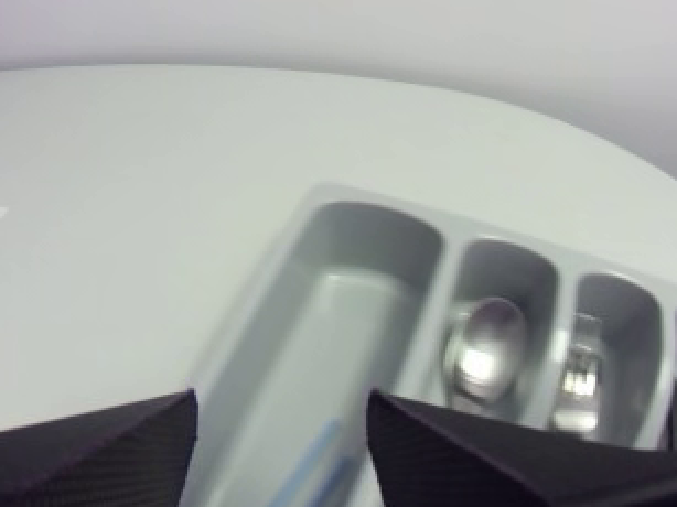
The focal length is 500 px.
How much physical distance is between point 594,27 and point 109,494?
1.708ft

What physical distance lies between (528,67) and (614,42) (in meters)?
0.098

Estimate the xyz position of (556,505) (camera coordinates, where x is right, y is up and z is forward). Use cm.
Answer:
(2.6, -2.9, 4.9)

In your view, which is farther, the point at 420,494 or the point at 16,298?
the point at 16,298

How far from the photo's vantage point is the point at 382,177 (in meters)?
0.387

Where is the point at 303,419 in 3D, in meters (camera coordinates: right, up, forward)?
(-0.017, -0.087, 0.252)

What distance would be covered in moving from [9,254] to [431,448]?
14.46 inches

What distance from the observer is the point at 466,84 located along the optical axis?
1.638 feet

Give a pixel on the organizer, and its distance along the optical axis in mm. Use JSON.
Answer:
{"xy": [331, 210], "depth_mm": 283}

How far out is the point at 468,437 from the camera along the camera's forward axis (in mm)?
78

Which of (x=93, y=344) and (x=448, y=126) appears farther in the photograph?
(x=448, y=126)

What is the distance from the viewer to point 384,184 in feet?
1.253

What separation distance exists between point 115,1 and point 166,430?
0.569 m

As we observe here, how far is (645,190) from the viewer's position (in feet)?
1.279

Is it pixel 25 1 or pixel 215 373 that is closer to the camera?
pixel 215 373

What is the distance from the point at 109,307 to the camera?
299 mm

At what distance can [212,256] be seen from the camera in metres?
0.330

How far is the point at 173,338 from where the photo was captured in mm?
285
